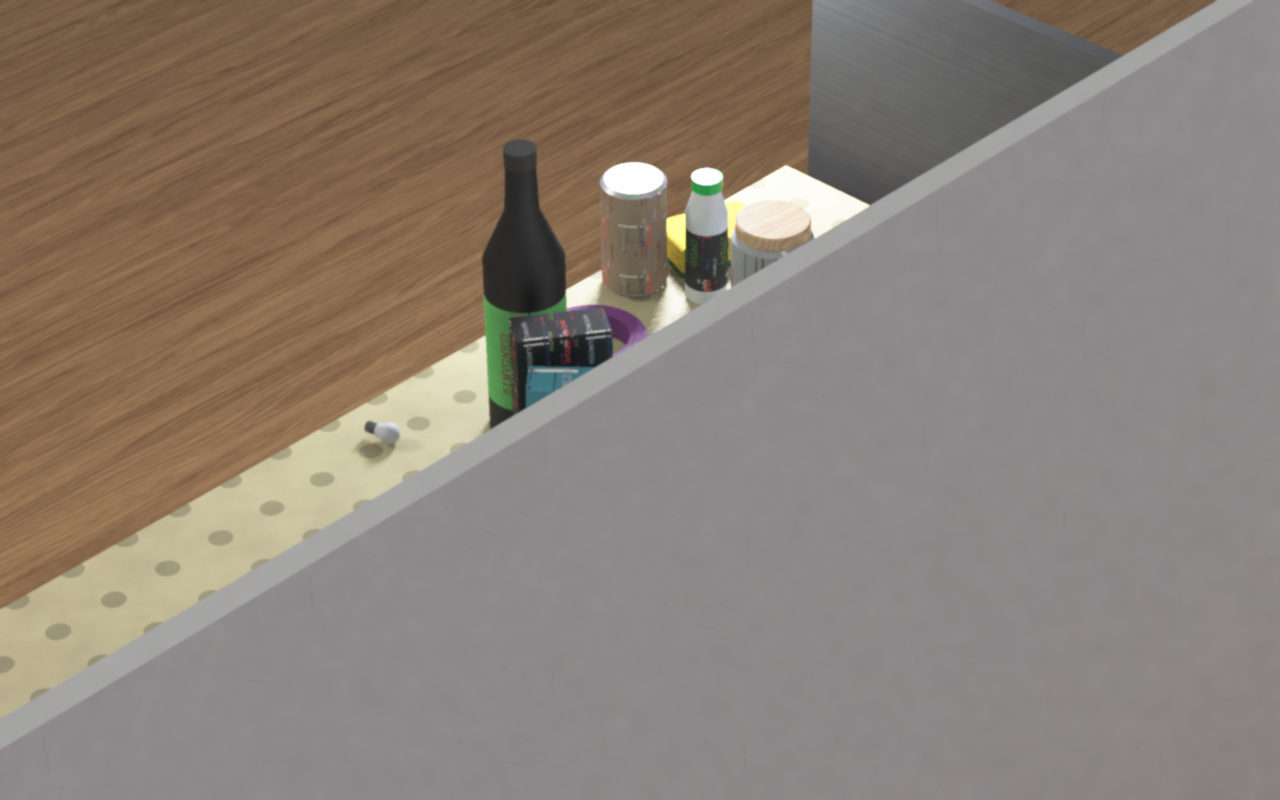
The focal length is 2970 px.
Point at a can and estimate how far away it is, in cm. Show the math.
Position in the image: (633, 229)
Edge pixels: (633, 163), (633, 297)
Apparent span = 297 - 163 = 134 px
Actual span ≈ 13.4 cm
Distance from the camera = focal length * actual span / apparent span = 2970 * 13.4 / 134 = 297.0 cm
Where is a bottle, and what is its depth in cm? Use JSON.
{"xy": [706, 238], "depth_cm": 291.5}
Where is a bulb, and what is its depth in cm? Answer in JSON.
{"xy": [383, 431], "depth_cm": 276.3}
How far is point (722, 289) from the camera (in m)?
2.959
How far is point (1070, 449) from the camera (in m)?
2.336
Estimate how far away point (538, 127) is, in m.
4.564
